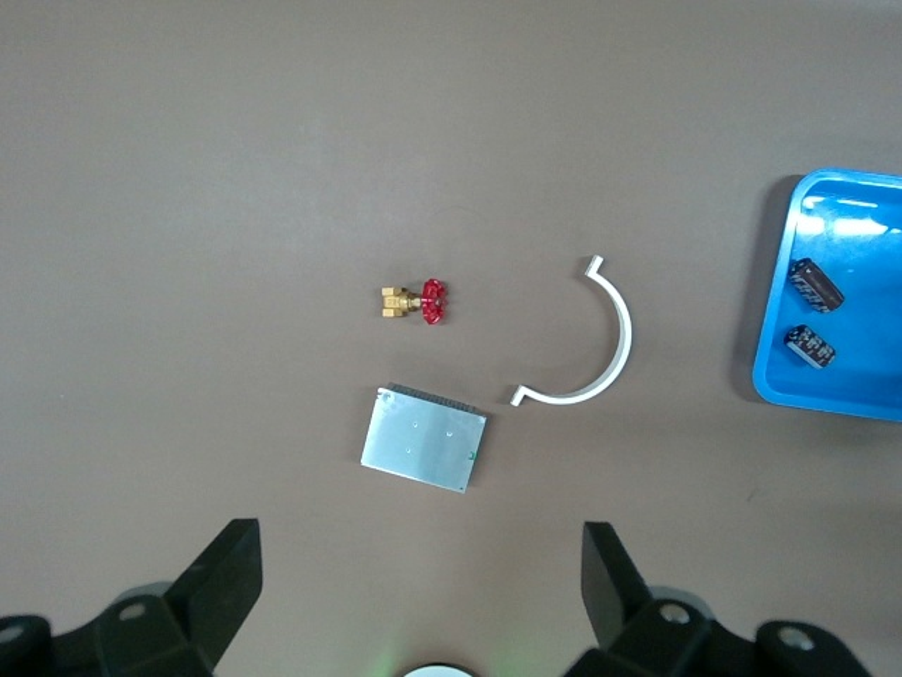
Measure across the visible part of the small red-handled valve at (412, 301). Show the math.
Physical size ≈ 7.2 cm
Edge pixels: (384, 301), (446, 301)
Size in the image = 446 - 384 = 62 px
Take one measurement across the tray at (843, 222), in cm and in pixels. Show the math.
Physical size ≈ 26.4 cm
Edge pixels: (825, 411), (857, 172)
Size in the image = sqrt((857 - 825)^2 + (411 - 172)^2) = 241 px
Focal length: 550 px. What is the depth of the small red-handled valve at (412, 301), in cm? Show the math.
Depth = focal length * physical size / size in the image = 550 * 7.2 / 62 = 63.9 cm
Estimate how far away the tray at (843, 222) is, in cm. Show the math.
Depth = focal length * physical size / size in the image = 550 * 26.4 / 241 = 60.2 cm
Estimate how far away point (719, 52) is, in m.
0.597
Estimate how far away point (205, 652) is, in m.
0.119
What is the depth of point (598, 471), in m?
0.674
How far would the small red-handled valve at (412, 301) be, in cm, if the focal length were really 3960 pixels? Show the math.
Depth = focal length * physical size / size in the image = 3960 * 7.2 / 62 = 459.9 cm
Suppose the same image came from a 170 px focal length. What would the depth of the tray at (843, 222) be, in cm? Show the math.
Depth = focal length * physical size / size in the image = 170 * 26.4 / 241 = 18.6 cm
